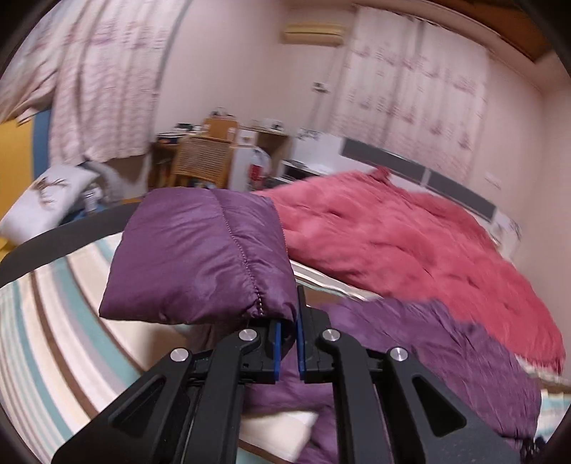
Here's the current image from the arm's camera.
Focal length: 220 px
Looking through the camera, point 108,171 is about 65.8 cm away.
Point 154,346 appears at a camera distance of 16.9 cm.
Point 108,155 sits 97.9 cm from the camera.
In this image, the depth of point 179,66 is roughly 114.8 cm.
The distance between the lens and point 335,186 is 82.3 cm.
